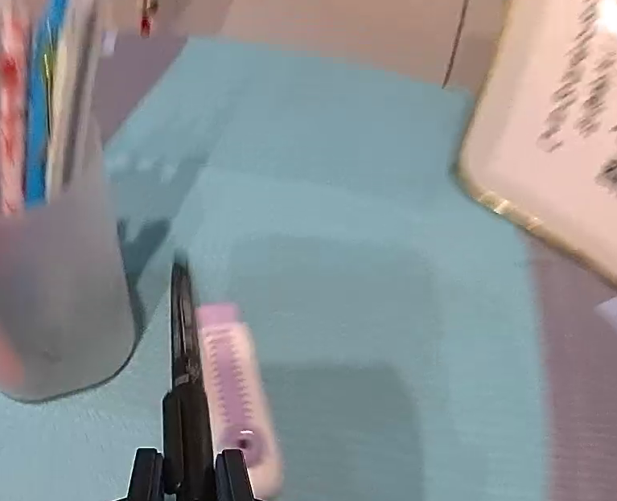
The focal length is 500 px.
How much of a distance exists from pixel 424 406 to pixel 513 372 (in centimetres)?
5.3

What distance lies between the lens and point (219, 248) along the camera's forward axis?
0.235m

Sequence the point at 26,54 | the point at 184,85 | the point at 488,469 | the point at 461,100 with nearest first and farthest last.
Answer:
the point at 26,54
the point at 488,469
the point at 184,85
the point at 461,100

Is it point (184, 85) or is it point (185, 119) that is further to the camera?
point (184, 85)

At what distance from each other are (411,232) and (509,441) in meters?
0.118

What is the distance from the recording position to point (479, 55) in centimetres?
56.1

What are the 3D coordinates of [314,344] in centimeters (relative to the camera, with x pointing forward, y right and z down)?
(20.6, 0.3, 3.9)

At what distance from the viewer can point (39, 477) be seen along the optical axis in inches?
5.72

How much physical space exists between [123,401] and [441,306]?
15.0cm

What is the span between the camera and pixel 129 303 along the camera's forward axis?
18.7 cm

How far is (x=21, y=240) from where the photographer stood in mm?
116

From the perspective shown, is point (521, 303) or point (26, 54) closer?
point (26, 54)

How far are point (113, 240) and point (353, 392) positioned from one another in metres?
0.110

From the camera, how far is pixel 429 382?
20.3cm

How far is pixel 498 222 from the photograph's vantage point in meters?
0.284

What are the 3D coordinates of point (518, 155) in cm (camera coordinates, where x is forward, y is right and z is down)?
(27.9, 12.9, -6.0)

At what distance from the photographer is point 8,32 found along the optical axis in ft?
0.433

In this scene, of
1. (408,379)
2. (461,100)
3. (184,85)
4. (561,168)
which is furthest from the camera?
(461,100)

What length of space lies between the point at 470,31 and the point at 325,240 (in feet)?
1.439

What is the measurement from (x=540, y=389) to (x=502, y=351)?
26 mm

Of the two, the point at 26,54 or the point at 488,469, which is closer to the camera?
the point at 26,54

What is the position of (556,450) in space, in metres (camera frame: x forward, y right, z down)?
(0.189, 0.116, 0.080)

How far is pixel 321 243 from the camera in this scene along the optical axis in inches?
9.72
